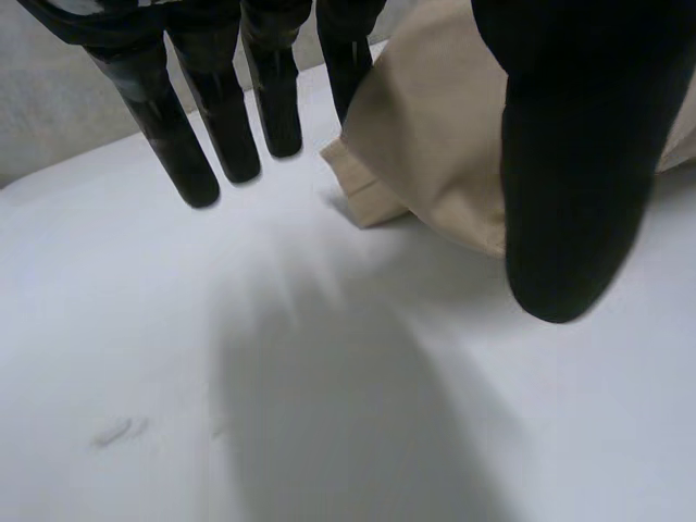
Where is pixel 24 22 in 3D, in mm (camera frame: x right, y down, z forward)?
(-415, -310, 543)

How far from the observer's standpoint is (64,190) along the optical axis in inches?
21.70

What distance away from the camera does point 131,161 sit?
0.57 metres

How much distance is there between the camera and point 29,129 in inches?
23.81

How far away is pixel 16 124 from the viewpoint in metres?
0.60

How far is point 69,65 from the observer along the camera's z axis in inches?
22.83

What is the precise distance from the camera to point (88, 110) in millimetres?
613

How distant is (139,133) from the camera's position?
63.0 cm

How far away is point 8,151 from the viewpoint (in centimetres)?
61.2

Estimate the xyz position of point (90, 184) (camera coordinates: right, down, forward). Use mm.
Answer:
(-335, -104, 550)

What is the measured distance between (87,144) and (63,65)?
108mm

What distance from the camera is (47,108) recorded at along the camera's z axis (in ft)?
1.96

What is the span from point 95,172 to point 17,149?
148 mm

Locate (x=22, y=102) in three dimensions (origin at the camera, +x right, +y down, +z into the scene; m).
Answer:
(-0.452, -0.224, 0.585)
